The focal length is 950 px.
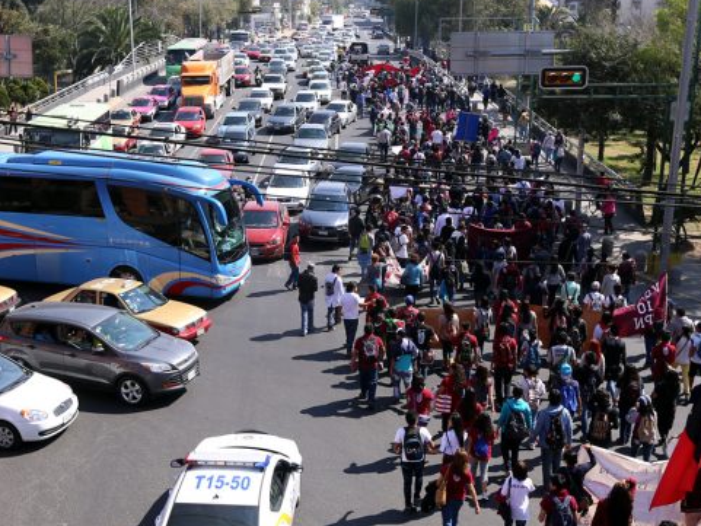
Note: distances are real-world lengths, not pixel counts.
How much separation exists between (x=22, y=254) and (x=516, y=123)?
23.3m

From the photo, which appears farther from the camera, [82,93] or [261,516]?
[82,93]

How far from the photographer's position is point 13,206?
21695mm

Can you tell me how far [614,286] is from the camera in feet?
63.1

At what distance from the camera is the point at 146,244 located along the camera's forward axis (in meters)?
21.2

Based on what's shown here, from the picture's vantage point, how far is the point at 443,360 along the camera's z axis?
56.7 ft

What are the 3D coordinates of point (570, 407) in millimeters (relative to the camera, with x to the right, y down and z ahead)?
(3108, 2040, 13532)

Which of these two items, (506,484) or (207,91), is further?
(207,91)

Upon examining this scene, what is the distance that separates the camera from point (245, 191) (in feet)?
88.0

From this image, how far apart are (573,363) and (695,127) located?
19.9 meters

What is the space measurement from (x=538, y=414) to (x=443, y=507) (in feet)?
8.04

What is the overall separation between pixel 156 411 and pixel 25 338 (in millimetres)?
2653

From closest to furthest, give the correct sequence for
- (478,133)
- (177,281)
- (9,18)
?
1. (177,281)
2. (478,133)
3. (9,18)

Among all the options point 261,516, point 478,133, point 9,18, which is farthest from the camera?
point 9,18

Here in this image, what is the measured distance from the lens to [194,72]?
5366 centimetres

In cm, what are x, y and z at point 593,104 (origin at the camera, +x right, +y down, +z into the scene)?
(830, -542, 3283)

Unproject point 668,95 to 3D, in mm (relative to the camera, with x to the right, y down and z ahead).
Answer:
(9536, -5031, 28960)

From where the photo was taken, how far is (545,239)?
23.9 m

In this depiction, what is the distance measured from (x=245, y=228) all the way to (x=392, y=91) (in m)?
33.0

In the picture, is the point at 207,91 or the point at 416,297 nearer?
the point at 416,297

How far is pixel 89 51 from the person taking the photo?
7323 cm

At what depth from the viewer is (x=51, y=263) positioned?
2175cm

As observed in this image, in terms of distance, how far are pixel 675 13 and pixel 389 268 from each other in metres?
17.1
